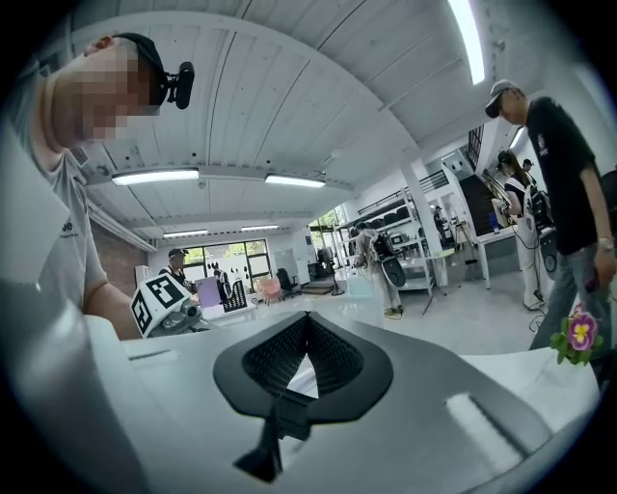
Operator: Which lies at a shorter distance from the camera: point [392, 215] or point [292, 150]?
Robot: Point [292, 150]
Operator: Which lies at a shorter distance from the camera: point [349, 146] or point [335, 128]?
Robot: Point [335, 128]
Operator: Which lies at a shorter distance from the camera: point [425, 334] or point [260, 294]?
Robot: Point [425, 334]
Operator: Distance of point [233, 127] from the lens?
Robot: 1.44 m
Operator: Using depth, how far is point [260, 294] from point [335, 128]?
Robot: 5.50 m
Operator: What distance separates point [392, 215] from point [233, 127]?
Robot: 3.05 m
Operator: Say how far point [425, 334] is from point [349, 146].
Robot: 3.06 m
